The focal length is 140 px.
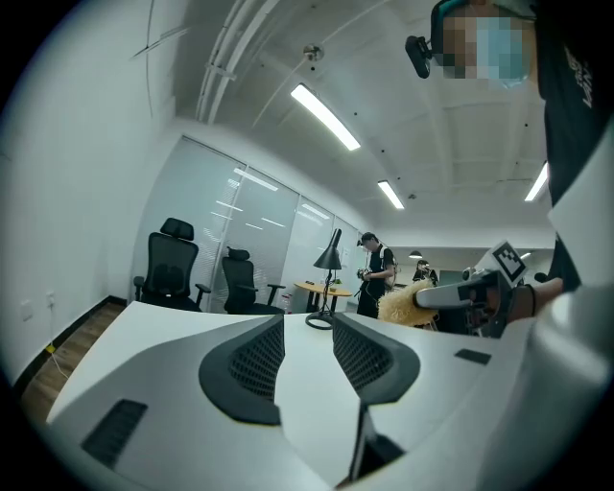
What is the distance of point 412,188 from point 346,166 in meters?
2.017

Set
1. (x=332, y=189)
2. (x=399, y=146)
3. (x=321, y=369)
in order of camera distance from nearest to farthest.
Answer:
(x=321, y=369), (x=399, y=146), (x=332, y=189)

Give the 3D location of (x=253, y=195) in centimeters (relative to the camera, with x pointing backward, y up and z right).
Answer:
(-212.8, 77.1, -86.5)

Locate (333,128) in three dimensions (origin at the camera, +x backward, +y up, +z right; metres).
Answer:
(-1.606, 1.544, 0.323)

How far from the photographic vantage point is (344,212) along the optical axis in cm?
369.3

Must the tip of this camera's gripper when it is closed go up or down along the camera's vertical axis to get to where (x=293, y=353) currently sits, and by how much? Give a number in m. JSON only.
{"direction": "down", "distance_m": 0.275}

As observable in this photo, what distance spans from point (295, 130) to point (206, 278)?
3130mm

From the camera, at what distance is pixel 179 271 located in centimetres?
113.4

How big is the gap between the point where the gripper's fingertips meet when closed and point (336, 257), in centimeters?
60.6

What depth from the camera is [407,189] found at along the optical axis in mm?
3561

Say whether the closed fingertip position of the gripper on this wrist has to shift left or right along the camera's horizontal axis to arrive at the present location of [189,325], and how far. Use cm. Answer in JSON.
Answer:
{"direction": "left", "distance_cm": 37.6}

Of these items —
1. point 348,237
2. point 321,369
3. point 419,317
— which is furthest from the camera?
point 348,237

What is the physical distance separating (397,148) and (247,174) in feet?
9.798

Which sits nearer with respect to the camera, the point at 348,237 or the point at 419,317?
the point at 419,317

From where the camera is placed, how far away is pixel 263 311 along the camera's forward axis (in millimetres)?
1536

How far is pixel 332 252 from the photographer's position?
2.354ft

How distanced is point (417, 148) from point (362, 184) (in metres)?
1.787

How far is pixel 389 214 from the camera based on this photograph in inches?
179.01

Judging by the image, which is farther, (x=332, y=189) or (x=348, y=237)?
(x=348, y=237)

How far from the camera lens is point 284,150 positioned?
248.2 centimetres

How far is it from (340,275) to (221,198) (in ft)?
9.770

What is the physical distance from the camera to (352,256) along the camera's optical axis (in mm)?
3920

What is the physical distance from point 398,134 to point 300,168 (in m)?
2.062

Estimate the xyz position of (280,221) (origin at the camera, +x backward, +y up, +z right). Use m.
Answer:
(-2.436, 0.398, -0.485)

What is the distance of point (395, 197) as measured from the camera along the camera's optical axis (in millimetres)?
2795

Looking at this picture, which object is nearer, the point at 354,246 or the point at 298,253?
the point at 298,253

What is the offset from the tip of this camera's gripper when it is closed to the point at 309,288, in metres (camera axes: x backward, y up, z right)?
(-2.000, -0.606, -0.001)
